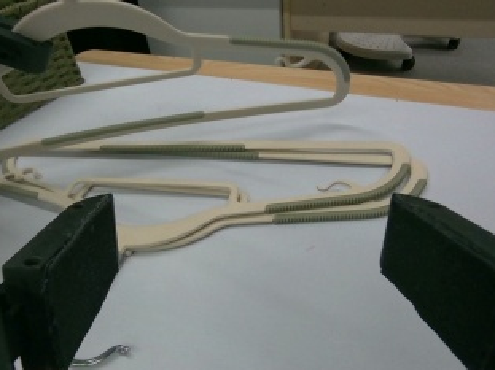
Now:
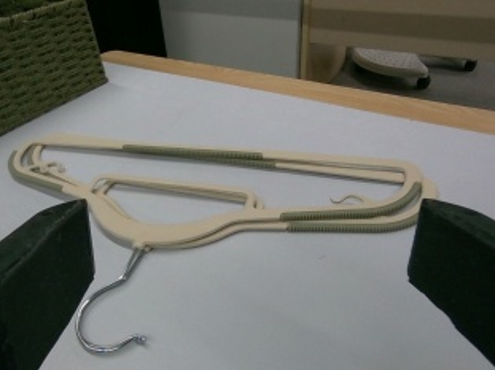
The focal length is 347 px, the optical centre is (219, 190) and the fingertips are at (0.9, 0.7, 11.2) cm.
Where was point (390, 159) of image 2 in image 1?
[377, 142]
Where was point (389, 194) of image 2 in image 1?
[376, 178]
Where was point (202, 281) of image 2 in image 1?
[188, 283]
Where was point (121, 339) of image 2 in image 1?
[104, 350]
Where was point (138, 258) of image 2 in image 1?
[120, 263]
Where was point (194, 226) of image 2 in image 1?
[178, 225]
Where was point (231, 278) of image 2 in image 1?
[217, 277]
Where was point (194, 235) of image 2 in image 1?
[178, 235]
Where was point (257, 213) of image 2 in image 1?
[241, 207]
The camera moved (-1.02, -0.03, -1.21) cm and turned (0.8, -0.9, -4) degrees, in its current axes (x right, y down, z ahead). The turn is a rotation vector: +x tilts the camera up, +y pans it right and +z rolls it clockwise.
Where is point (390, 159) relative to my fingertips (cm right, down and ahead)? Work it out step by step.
In image 1: (377, 142)
Lens distortion: small
With the camera's turn undone = (377, 142) rotated by (-0.8, 0.9, 4) degrees = (386, 158)
Disparity in x = 386 − 390 = -4 px, too small to triangulate
Depth by eye ≈ 30.9 cm
Right of the camera ≈ 15.4 cm
Down from the camera ≈ -2.7 cm
From the fingertips = (right, down, depth) − fingertips = (15.4, -2.7, 30.9) − (0.9, 0.7, 11.2) = (14.5, -3.4, 19.7) cm
Between the fingers? no
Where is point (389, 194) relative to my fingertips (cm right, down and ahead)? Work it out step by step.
In image 1: (376, 178)
Lens distortion: small
With the camera's turn undone = (376, 178) rotated by (-0.8, 0.9, 4) degrees = (383, 194)
Disparity in x = 383 − 389 = -6 px, too small to triangulate
Depth by eye ≈ 28.5 cm
Right of the camera = (x − centre x) × depth / focal length = (389 − 219) × 28.5 / 347 = 14.0 cm
Down from the camera = (y − centre y) × depth / focal length = (194 − 190) × 28.5 / 347 = 0.3 cm
From the fingertips = (right, down, depth) − fingertips = (14.0, 0.3, 28.5) − (0.9, 0.7, 11.2) = (13.1, -0.4, 17.3) cm
Between the fingers? no
